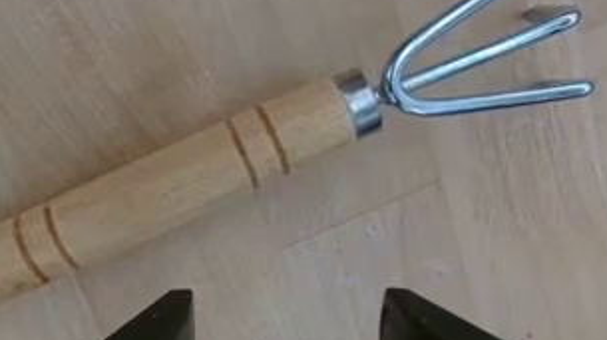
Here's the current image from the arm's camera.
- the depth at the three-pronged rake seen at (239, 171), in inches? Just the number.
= 5.1
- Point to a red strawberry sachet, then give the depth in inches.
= no red strawberry sachet visible
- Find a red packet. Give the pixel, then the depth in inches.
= no red packet visible
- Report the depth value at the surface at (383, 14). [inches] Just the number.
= 6.1
